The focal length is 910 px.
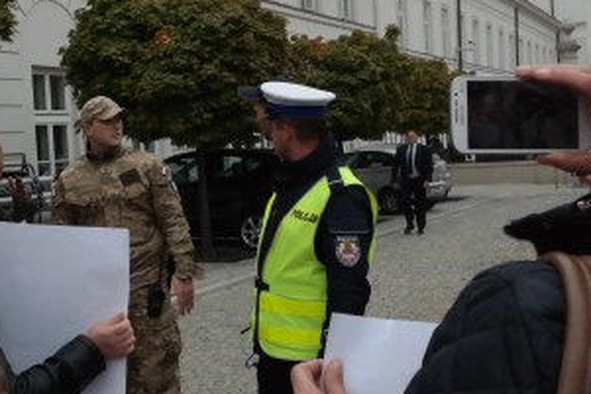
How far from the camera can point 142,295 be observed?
15.1 feet

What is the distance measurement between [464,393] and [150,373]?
3.73m

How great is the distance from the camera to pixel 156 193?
4.64 m

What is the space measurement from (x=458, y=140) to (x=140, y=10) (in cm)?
1168

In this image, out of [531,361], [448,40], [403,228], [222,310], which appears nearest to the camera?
[531,361]

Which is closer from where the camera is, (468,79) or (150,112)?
(468,79)

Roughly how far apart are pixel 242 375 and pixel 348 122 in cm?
1277

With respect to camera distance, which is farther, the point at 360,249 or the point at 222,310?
the point at 222,310

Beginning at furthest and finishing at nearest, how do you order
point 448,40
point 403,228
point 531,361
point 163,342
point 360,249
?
point 448,40 → point 403,228 → point 163,342 → point 360,249 → point 531,361

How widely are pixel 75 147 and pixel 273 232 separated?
12645 millimetres

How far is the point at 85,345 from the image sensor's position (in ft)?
7.54

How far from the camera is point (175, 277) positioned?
15.0 feet

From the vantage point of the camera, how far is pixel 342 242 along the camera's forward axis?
3.36 meters

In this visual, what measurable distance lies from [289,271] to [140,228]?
4.60 ft

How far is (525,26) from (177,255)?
56.2 m

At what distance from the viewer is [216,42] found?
12568mm

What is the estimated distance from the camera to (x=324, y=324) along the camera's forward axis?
136 inches

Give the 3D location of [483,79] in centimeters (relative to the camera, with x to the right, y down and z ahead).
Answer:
(35, -22, 177)

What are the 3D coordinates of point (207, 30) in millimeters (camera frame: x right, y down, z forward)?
(-1230, -2318, 12503)

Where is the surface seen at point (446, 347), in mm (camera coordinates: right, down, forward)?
(145, 147, 907)

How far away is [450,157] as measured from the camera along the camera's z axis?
35.6 meters

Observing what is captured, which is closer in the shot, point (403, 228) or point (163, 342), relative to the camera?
point (163, 342)

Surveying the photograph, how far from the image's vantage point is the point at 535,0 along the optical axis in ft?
236
